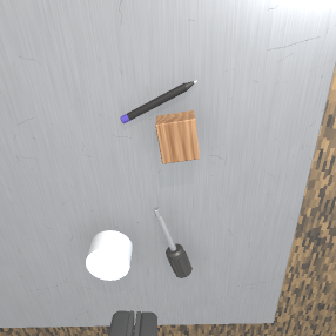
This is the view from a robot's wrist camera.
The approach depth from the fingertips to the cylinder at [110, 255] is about 8.6 inches.
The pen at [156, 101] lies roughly 10.0 inches from the fingertips.
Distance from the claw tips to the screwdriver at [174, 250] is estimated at 12.3 inches.
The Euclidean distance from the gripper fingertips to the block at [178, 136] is 9.2 inches.
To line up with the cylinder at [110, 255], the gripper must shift left.
